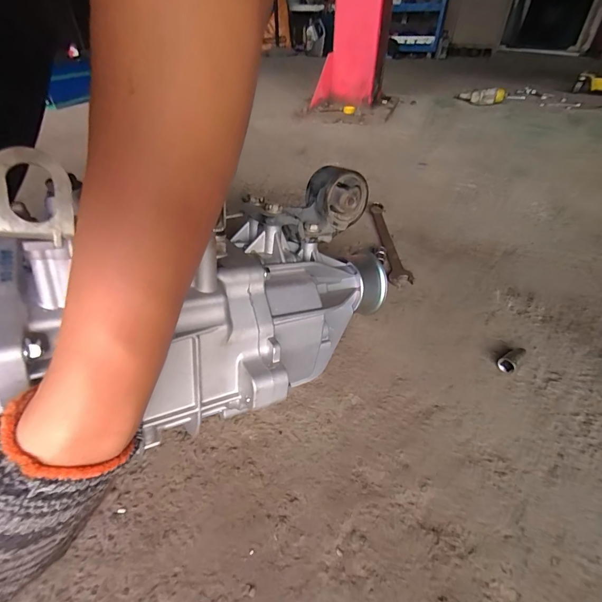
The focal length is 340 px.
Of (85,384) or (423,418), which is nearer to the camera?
(85,384)

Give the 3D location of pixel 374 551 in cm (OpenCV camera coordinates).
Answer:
(6.2, 21.2, 28.7)

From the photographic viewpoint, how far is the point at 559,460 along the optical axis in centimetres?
34.3

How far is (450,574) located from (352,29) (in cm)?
160.2

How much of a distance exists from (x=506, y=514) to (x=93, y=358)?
1.183 ft

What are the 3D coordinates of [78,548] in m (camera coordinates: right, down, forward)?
(-0.190, 0.212, 0.291)

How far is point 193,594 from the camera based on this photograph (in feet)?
0.877

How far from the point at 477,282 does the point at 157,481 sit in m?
0.530

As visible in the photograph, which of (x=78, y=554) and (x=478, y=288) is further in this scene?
(x=478, y=288)

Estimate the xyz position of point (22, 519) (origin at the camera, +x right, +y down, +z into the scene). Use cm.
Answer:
(-11.8, 9.2, 14.4)

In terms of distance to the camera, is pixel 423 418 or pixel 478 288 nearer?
pixel 423 418

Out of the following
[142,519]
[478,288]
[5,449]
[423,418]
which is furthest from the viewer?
[478,288]

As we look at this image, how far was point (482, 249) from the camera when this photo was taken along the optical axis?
2.106ft

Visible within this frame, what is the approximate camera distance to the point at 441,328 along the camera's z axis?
0.485m

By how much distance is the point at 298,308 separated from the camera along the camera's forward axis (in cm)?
32.6

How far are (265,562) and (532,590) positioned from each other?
21.2 centimetres

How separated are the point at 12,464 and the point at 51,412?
0.024 meters

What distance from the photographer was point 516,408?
1.274 feet

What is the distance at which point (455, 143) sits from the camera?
1.102m

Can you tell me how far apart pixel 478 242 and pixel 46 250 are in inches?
26.70

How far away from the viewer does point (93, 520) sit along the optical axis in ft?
1.001

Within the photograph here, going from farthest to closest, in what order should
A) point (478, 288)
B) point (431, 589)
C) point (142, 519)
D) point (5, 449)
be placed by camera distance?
point (478, 288), point (142, 519), point (431, 589), point (5, 449)

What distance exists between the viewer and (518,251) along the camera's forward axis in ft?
2.110
